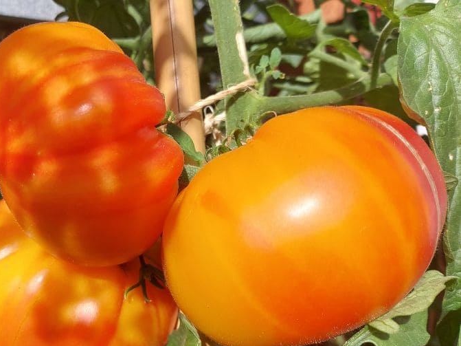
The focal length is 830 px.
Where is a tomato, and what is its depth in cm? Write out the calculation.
Pixel: (304, 228)
Opposite edges: (176, 300), (434, 158)
Size in the image = √((434 - 176)² + (300 - 158)²) = 294 px
Physical size ≈ 10.0 cm
Distance = focal length · physical size / size in the image = 830 · 10.0 / 294 = 28.2 cm
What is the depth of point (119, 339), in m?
0.354
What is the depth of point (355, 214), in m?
0.272
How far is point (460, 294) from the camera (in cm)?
32.7
